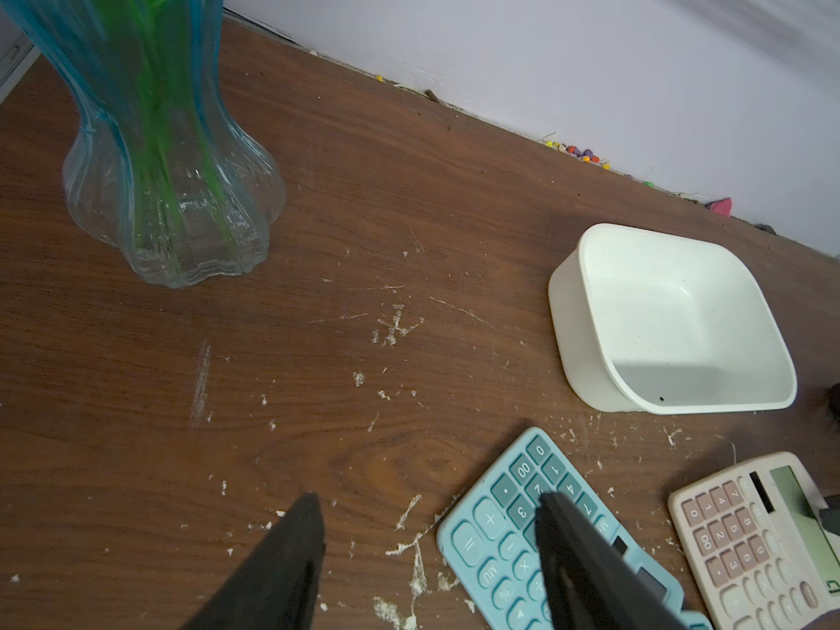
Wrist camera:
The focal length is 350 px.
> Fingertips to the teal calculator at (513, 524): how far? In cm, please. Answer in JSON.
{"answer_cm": 18.8}
